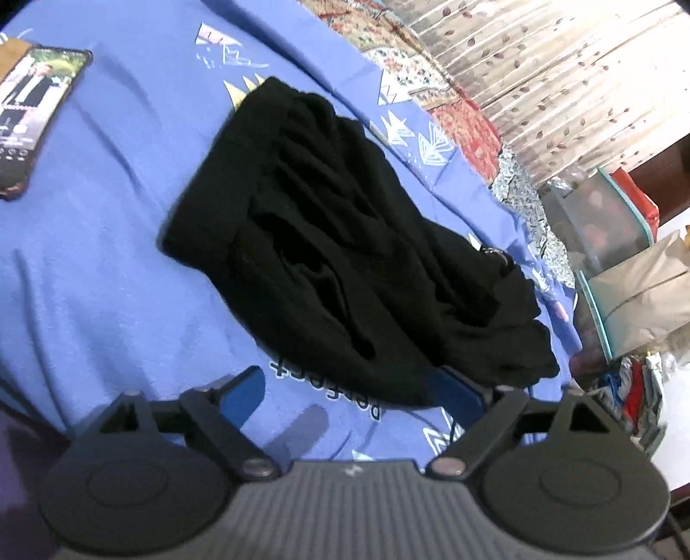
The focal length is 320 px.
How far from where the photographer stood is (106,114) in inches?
6.08

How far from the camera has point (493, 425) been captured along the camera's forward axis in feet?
0.25

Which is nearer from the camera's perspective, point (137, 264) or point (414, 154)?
point (137, 264)

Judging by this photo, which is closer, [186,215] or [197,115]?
[186,215]

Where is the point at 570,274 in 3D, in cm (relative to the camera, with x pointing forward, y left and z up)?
(96.4, -78.1, 8.0)

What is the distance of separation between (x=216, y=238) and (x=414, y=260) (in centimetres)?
18.0

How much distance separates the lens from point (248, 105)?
24.8 centimetres

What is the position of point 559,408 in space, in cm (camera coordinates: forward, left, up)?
(7.7, -6.1, -3.3)

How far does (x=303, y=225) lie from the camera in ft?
0.73

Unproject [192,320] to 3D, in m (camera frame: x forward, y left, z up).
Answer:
(0.160, 0.088, -0.013)

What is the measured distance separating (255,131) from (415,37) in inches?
41.09

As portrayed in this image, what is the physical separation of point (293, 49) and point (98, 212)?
46.0 cm

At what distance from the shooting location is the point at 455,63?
105.4cm

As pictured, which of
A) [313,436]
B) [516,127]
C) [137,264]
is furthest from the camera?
[516,127]

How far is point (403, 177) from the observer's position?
502 millimetres

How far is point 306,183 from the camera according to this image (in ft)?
0.85

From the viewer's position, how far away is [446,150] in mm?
594

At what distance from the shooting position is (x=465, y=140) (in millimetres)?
649

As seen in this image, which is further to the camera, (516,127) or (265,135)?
(516,127)

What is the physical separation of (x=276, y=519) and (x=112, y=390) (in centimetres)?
12.0

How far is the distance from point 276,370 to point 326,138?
22.1 centimetres

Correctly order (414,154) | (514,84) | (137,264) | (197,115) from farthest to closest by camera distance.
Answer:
(514,84) → (414,154) → (197,115) → (137,264)

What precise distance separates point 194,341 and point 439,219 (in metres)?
0.46
